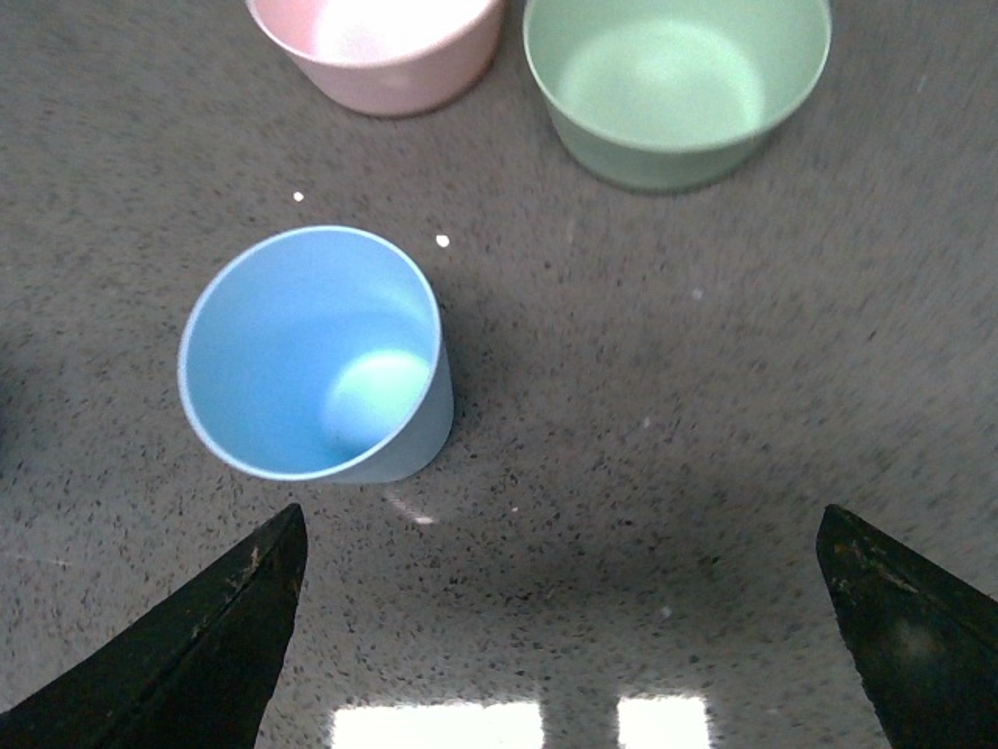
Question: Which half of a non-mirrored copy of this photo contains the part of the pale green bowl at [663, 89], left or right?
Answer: Right

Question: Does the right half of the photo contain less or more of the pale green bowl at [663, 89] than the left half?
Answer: More

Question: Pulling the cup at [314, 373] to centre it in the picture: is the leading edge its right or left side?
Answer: Right

